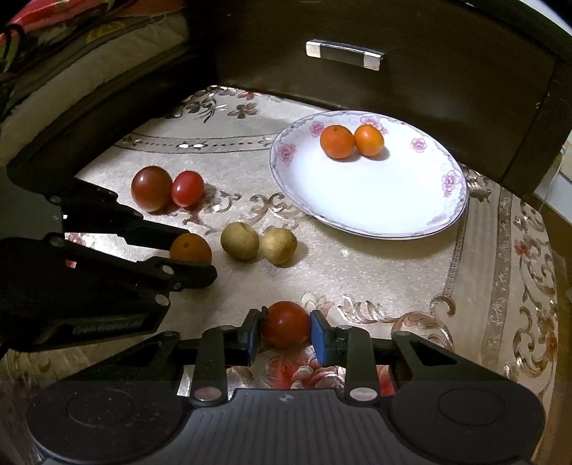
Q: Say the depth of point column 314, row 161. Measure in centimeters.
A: 24.7
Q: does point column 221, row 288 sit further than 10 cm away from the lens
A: yes
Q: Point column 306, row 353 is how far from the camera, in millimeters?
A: 156
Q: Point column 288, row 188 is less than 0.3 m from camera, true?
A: yes
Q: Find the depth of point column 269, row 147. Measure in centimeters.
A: 27.5
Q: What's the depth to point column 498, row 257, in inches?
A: 7.4
